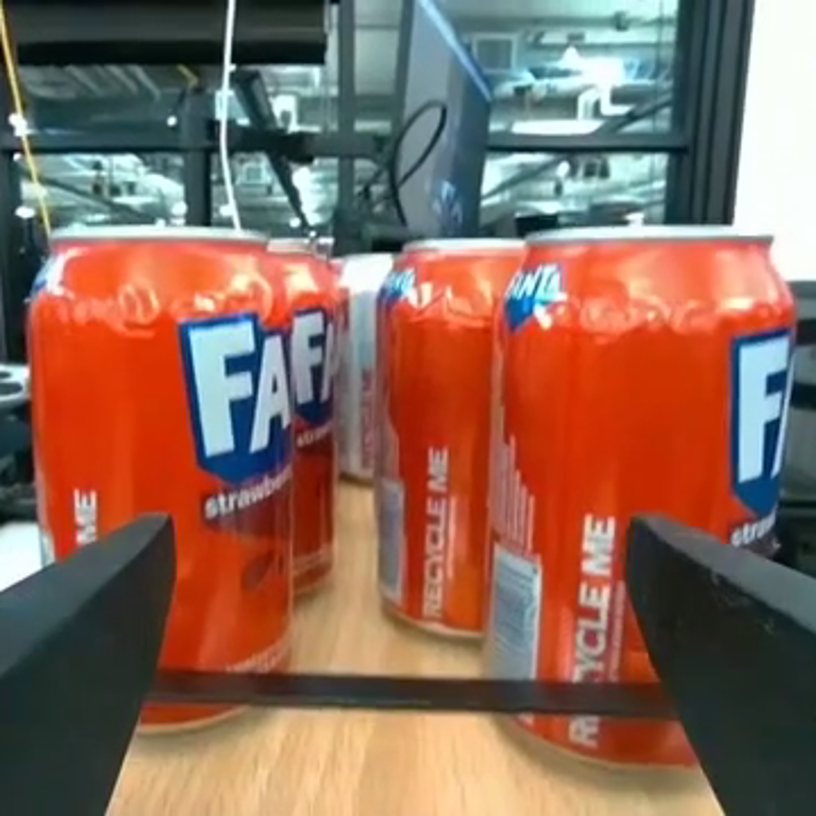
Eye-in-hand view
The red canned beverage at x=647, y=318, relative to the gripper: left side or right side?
Right.
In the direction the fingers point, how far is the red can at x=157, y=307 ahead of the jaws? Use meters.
0.061 meters.
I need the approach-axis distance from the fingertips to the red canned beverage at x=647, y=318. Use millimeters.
46 millimeters.
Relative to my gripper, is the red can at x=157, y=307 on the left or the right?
Left.
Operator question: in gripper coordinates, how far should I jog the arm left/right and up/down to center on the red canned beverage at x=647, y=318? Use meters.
Right 0.052 meters, then up 0.024 meters.
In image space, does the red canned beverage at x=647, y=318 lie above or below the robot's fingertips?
Above.
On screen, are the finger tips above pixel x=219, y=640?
Yes.
